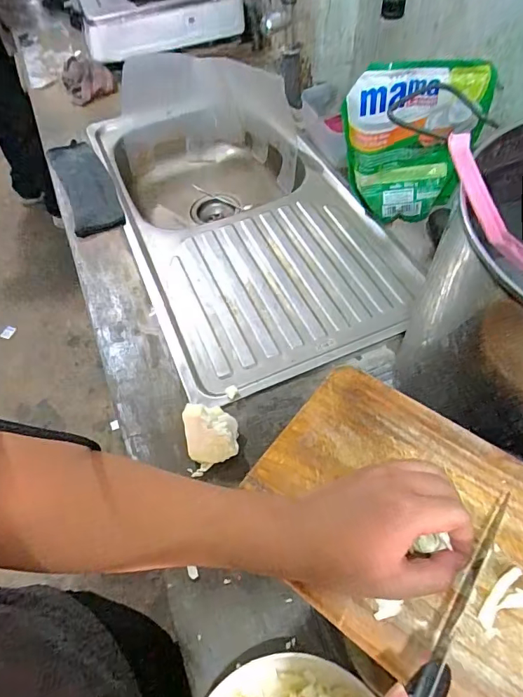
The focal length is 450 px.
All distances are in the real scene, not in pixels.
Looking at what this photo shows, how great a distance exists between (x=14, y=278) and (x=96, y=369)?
1.973 ft

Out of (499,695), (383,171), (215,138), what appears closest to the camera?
(499,695)

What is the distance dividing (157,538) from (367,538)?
132 mm

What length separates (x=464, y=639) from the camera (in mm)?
290

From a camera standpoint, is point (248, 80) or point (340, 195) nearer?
point (340, 195)

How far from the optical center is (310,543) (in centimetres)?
28.5

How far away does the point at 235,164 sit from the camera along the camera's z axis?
1.09 m

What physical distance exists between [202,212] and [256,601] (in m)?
0.81

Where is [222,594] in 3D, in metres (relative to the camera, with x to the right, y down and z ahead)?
(-0.040, 0.251, 0.455)

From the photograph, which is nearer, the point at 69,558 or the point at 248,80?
the point at 69,558

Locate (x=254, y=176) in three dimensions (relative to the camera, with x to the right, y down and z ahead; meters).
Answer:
(-0.016, -0.425, 1.104)

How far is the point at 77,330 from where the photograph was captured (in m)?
1.73

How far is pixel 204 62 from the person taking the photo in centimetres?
89.1

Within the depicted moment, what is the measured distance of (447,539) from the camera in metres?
0.31

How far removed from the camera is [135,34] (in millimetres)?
1076

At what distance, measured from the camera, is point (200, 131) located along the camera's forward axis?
3.386 ft

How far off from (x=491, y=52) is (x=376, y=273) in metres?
0.31

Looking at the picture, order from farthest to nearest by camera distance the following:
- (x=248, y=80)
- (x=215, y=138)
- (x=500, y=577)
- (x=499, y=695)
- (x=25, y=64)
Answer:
1. (x=25, y=64)
2. (x=215, y=138)
3. (x=248, y=80)
4. (x=500, y=577)
5. (x=499, y=695)

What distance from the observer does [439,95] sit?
0.60 metres

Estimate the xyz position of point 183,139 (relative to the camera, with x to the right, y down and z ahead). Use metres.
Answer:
(-0.184, -0.493, 1.053)

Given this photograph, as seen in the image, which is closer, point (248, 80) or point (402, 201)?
point (402, 201)

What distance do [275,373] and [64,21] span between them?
1.32 metres

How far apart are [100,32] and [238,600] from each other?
124.2cm
